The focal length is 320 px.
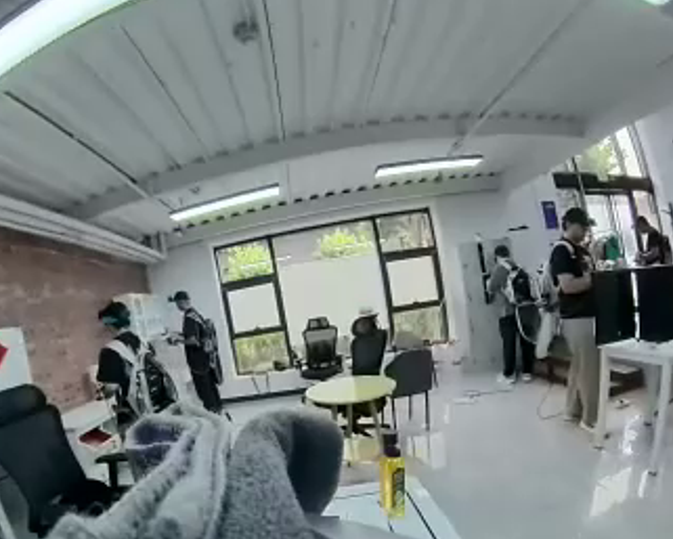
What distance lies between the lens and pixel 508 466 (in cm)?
217.7

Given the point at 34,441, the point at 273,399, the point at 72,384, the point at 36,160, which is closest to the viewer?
the point at 34,441

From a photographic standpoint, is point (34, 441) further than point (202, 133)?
No

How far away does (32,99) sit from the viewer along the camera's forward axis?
1.42 m

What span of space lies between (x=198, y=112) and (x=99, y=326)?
2685 millimetres

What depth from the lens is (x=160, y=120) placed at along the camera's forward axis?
7.533ft

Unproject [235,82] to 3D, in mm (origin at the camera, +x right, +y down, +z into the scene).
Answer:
(-644, -1418, 2242)

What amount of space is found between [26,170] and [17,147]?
1.234 feet

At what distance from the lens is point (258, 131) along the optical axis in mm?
2978

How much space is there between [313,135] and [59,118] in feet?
7.52

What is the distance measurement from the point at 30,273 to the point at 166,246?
2723 millimetres

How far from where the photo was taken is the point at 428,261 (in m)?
5.80

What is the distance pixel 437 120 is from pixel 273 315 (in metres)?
3.60

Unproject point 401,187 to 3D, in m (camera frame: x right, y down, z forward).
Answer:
(1.061, -1.317, 5.474)

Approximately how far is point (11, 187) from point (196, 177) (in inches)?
72.44

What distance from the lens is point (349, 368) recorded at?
4.78m

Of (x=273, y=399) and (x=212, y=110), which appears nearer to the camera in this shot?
(x=212, y=110)

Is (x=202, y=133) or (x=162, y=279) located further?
(x=162, y=279)

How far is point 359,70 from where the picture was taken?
2.51m

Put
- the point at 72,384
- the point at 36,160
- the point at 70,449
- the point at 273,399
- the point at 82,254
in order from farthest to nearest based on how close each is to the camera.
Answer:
the point at 273,399 → the point at 82,254 → the point at 72,384 → the point at 36,160 → the point at 70,449

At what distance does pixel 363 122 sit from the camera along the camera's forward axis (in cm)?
334.1

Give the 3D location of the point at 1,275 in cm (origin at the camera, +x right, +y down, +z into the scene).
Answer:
(-275.2, -14.2, 175.3)

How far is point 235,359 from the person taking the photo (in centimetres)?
506.0
